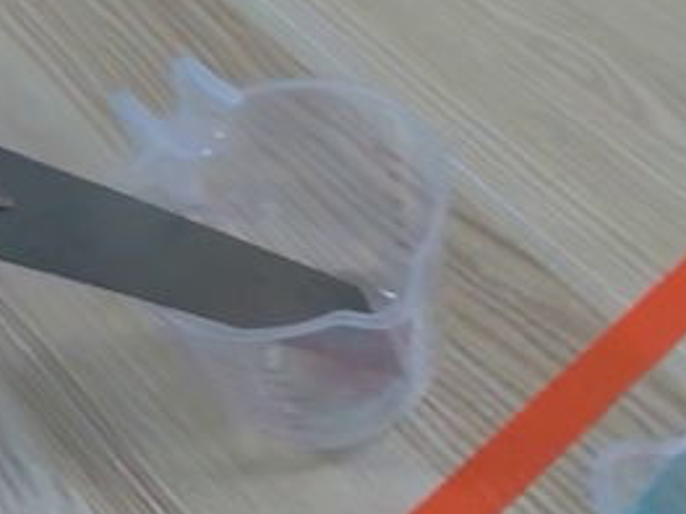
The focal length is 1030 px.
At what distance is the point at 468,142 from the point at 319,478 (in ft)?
0.468

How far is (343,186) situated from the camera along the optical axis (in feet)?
1.095

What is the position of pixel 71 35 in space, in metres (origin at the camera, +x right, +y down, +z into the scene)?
(-0.116, -0.096, 0.454)

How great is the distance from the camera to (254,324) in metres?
0.289

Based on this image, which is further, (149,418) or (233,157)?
(149,418)

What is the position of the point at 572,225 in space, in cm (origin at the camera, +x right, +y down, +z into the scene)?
(8.4, -1.2, 36.7)

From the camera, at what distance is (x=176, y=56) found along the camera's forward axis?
1.440 ft

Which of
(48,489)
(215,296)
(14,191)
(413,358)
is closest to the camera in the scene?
(14,191)

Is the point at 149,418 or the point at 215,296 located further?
the point at 149,418

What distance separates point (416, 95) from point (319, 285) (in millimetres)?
131

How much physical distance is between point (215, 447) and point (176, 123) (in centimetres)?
10.6

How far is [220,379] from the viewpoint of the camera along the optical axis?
1.088 ft

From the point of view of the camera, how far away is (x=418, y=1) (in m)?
0.438

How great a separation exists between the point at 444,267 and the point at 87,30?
0.199m

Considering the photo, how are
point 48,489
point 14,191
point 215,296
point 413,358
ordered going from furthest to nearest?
point 48,489 > point 413,358 > point 215,296 > point 14,191

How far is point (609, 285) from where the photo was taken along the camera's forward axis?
1.156 feet

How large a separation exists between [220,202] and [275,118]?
0.130 feet

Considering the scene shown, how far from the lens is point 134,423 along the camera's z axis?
0.352m

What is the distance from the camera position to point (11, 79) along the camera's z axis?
1.458 ft

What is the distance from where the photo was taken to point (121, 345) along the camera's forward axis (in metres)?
0.369

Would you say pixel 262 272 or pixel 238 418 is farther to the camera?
pixel 238 418

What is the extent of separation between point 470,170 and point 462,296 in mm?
55

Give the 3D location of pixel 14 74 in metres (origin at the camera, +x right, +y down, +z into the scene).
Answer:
(-0.137, -0.077, 0.445)
